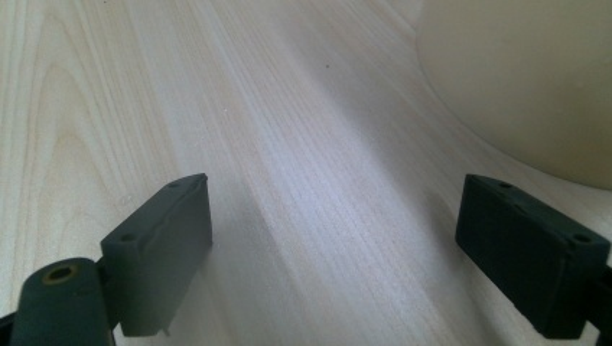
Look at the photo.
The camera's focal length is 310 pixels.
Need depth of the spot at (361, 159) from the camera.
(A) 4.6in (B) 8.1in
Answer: A
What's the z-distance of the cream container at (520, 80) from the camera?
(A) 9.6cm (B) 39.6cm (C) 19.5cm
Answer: A
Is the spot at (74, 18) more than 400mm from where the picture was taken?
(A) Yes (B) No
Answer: B
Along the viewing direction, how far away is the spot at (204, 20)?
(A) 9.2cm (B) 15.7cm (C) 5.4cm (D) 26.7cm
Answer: B
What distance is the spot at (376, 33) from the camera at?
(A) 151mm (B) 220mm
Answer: A
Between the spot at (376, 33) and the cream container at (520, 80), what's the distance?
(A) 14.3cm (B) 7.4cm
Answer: B
